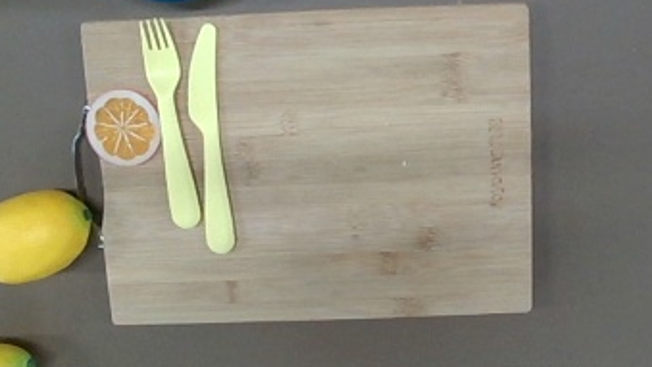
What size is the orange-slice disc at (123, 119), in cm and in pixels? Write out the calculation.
Actual size ≈ 5.7 cm
Endpoints: (123, 89), (123, 164)
Apparent size = 164 − 89 = 75 px
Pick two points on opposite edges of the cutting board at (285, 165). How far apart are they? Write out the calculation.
Actual size ≈ 32.3 cm
Endpoints: (102, 171), (529, 158)
Apparent size = √((529 − 102)² + (171 − 158)²) = 427 px
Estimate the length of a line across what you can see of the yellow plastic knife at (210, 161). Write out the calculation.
Actual size ≈ 16.6 cm
Endpoints: (199, 34), (219, 252)
Apparent size = √((219 − 199)² + (252 − 34)²) = 219 px
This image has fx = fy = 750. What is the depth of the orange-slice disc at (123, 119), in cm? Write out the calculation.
Distance = focal length × actual size / apparent size = 750 × 5.7 / 75 = 57.0 cm
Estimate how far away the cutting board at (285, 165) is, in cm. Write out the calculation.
Distance = focal length × actual size / apparent size = 750 × 32.3 / 427 = 56.7 cm
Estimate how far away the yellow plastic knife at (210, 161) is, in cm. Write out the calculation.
Distance = focal length × actual size / apparent size = 750 × 16.6 / 219 = 56.8 cm
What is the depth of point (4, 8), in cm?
56.0
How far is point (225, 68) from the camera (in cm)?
55.0
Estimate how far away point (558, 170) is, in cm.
57.3
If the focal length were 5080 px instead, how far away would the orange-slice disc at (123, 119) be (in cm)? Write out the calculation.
Distance = focal length × actual size / apparent size = 5080 × 5.7 / 75 = 386.1 cm
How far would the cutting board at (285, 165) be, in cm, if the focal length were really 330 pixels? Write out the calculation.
Distance = focal length × actual size / apparent size = 330 × 32.3 / 427 = 25.0 cm
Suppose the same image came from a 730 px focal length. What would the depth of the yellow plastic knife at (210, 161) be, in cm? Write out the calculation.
Distance = focal length × actual size / apparent size = 730 × 16.6 / 219 = 55.3 cm
